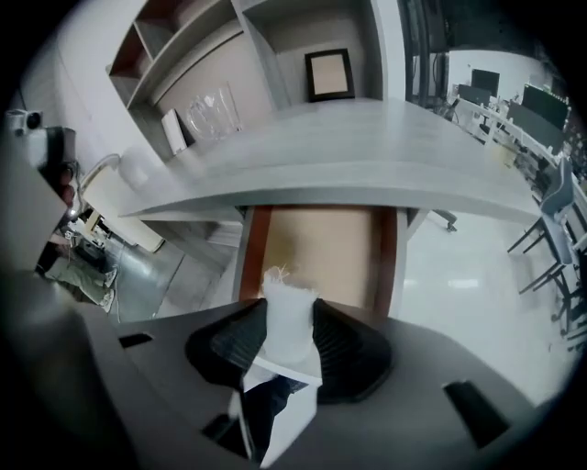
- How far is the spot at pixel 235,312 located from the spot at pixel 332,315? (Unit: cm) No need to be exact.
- 6 centimeters
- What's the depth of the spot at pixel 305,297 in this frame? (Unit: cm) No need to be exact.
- 9 centimeters
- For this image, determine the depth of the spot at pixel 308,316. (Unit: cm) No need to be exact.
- 10 centimeters
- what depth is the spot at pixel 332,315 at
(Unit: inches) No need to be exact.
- 3 inches
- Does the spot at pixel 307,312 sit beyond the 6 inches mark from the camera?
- no
